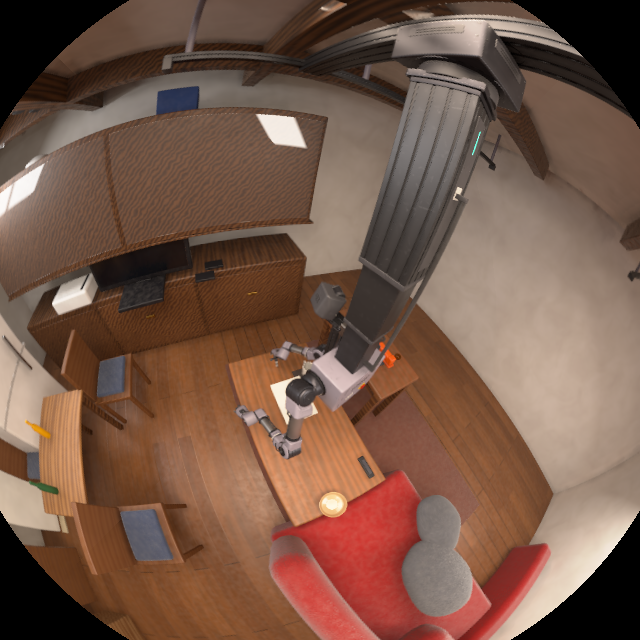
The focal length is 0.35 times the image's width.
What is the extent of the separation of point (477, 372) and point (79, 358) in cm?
451.7

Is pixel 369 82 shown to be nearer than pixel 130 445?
Yes

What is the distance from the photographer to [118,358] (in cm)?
136.2

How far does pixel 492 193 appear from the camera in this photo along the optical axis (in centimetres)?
187.0

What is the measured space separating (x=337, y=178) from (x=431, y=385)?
2839 mm

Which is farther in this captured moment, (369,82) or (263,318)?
(263,318)

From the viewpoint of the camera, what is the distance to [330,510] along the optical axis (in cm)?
107.3

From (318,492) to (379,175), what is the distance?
360.6 cm

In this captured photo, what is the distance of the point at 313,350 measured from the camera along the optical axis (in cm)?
134.0

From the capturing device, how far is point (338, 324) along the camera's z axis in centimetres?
84.9

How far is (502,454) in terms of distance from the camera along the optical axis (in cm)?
179.2

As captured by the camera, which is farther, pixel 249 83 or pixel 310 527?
pixel 249 83

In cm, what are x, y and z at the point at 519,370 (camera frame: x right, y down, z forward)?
(258.6, 65.5, 204.6)

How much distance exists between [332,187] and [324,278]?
144.2 cm

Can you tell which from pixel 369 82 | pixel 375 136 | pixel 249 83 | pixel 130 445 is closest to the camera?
pixel 369 82

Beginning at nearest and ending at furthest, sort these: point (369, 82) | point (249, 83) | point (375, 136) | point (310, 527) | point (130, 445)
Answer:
point (369, 82)
point (310, 527)
point (249, 83)
point (130, 445)
point (375, 136)

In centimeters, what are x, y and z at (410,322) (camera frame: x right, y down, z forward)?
(135.0, 3.7, 316.6)

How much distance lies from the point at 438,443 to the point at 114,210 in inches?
141.11

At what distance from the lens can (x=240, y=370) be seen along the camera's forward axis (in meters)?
1.702

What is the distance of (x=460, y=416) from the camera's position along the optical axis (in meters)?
2.160

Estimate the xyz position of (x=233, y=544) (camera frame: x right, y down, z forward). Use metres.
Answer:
(-0.672, 1.745, 1.020)

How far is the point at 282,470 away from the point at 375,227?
1467mm

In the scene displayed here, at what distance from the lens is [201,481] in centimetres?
133.9
